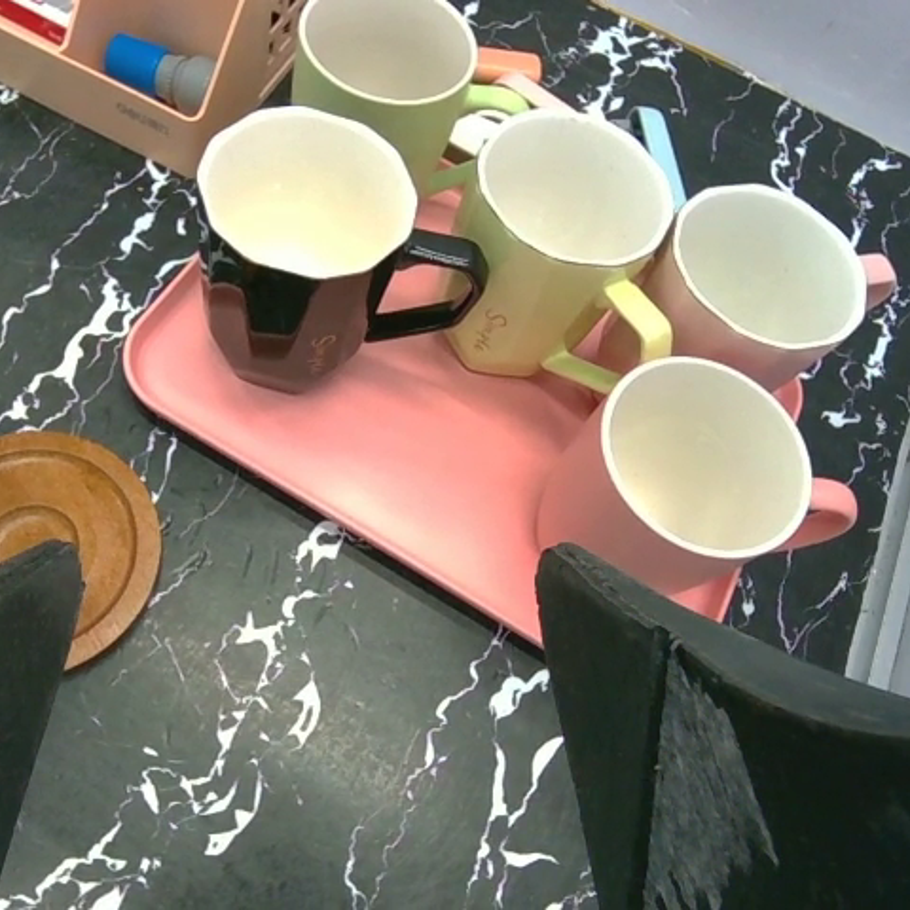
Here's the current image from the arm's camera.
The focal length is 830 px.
- From the camera's view, to catch the yellow mug at [565, 213] before it topples sideways into the black mug at [308, 198], put the support on its left or right side?
a. left
b. right
- a.
- When the gripper slides sideways to push the yellow mug at [565, 213], which side of the gripper trails, right or left, from the camera's view?
a. right
b. left
- b.
- Suppose you trimmed away the right half of the picture. Would most of the black mug at [308, 198] remain?
a. yes
b. no
- a.
- If the orange-brown coaster at [35, 488] were knocked straight sideways toward the closer of the photo's left and right edges, which edge would it head for, right or left?
a. left
b. right
- a.
